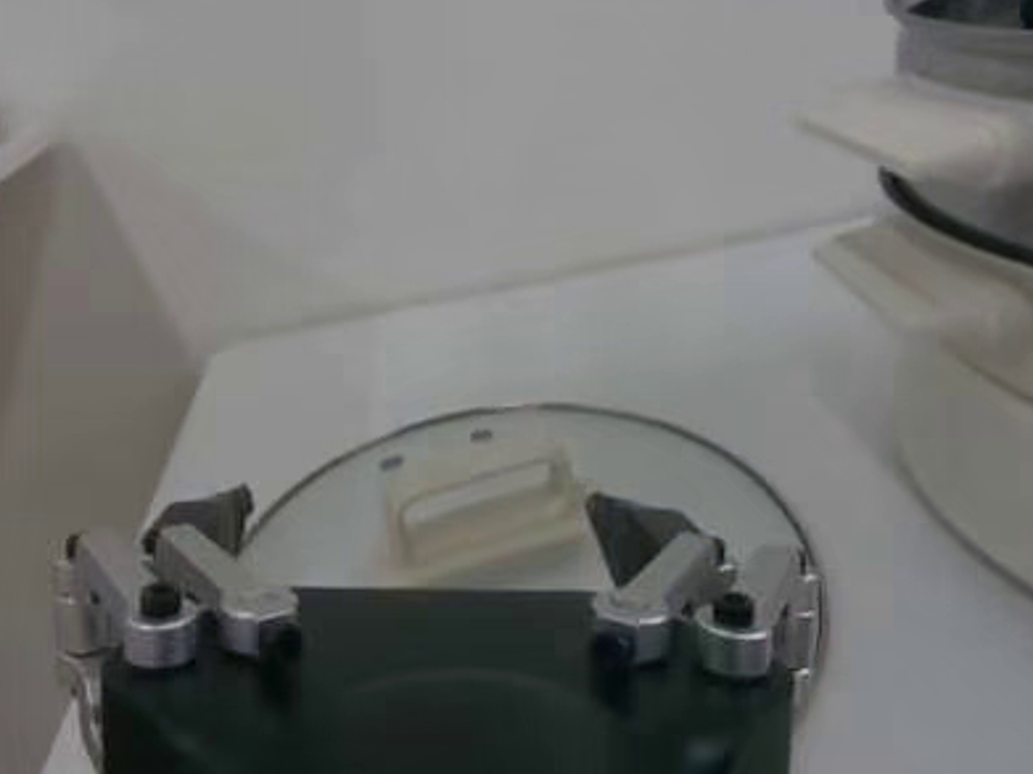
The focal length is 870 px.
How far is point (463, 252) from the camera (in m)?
0.68
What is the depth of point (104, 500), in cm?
77.8
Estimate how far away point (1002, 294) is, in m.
0.29
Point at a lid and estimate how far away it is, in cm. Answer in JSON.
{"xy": [447, 508], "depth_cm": 40.3}
